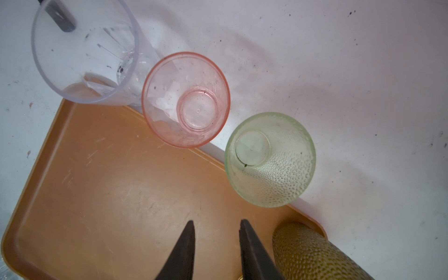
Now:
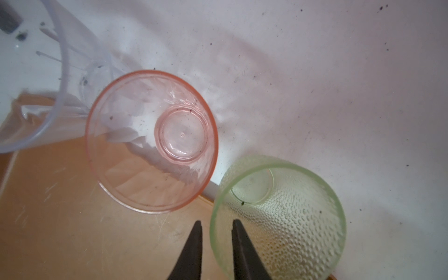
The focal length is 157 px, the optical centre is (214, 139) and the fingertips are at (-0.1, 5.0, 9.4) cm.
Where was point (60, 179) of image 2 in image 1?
[100, 147]
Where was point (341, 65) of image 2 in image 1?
[321, 56]
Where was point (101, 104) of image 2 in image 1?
[152, 75]
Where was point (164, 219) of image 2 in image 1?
[183, 179]
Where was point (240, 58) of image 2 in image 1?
[243, 51]
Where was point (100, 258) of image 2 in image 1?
[129, 212]
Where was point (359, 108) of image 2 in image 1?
[336, 89]
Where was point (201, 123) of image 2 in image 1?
[213, 102]
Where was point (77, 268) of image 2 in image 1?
[111, 221]
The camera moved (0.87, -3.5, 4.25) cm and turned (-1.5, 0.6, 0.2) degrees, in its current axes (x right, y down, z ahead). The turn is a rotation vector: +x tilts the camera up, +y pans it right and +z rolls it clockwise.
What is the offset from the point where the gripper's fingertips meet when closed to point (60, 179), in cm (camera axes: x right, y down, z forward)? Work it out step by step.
Same point in image 1: (100, 147)
Lens distortion: small
With the camera's turn undone = (100, 147) rotated by (1.5, -0.6, -0.2) degrees = (98, 143)
Shift in x = 98 - 60 = 38 px
Pixels from centre = 98 - 214 = -116 px
Depth = (focal length * move right - pixels from centre * move ahead) / shift = (157 * 0.87 - (-116) * 4.25) / 38 = (136.59 - (-493)) / 38 = 629.59 / 38 = 16.6 cm
Right of the camera ~ -16.3 cm
Down from the camera ~ 3.9 cm
Offset = (right, down, depth) - fingertips = (-16.3, 3.9, 16.6) - (-0.1, 5.0, 9.4) = (-16.2, -1.1, 7.2) cm
Between the fingers? no
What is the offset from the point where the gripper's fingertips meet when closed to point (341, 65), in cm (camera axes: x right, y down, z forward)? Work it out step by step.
Same point in image 1: (321, 56)
Lens distortion: small
With the camera's turn undone = (321, 56) rotated by (1.5, -0.6, -0.2) degrees = (320, 51)
Shift in x = 320 - 341 = -21 px
Pixels from centre = 320 - 214 = 106 px
Depth = (focal length * move right - pixels from centre * move ahead) / shift = (157 * 0.87 - 106 * 4.25) / (-21) = (136.59 - 450.5) / (-21) = -313.91 / (-21) = 14.9 cm
Right of the camera ~ 12.0 cm
Down from the camera ~ -6.6 cm
Offset = (right, down, depth) - fingertips = (12.0, -6.6, 14.9) - (-0.1, 5.0, 9.4) = (12.1, -11.6, 5.5) cm
Between the fingers? no
